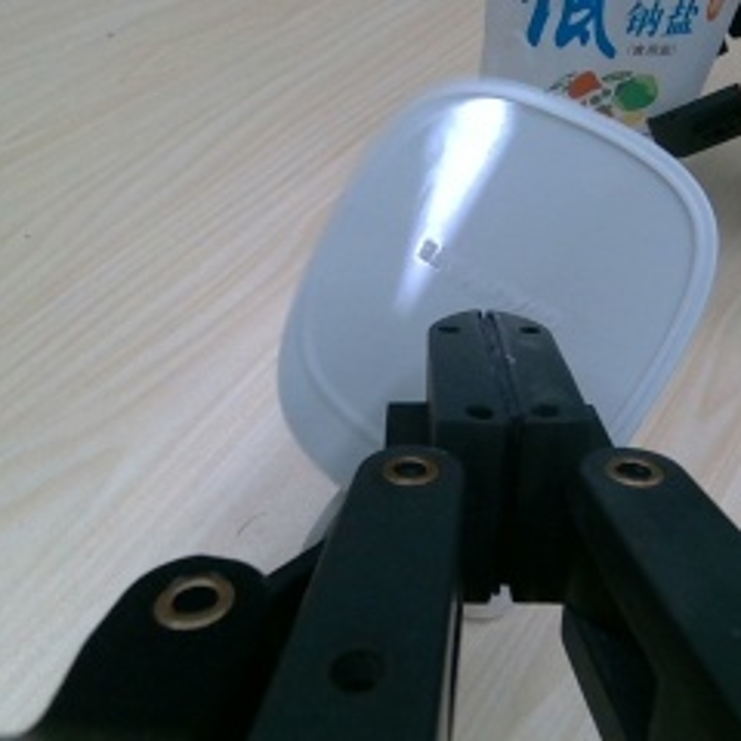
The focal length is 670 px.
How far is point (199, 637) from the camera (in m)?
0.057
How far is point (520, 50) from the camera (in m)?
0.269
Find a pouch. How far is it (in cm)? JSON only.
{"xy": [603, 47], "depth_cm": 26.6}
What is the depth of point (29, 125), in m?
0.358
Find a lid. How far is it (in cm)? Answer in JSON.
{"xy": [510, 263], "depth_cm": 14.3}
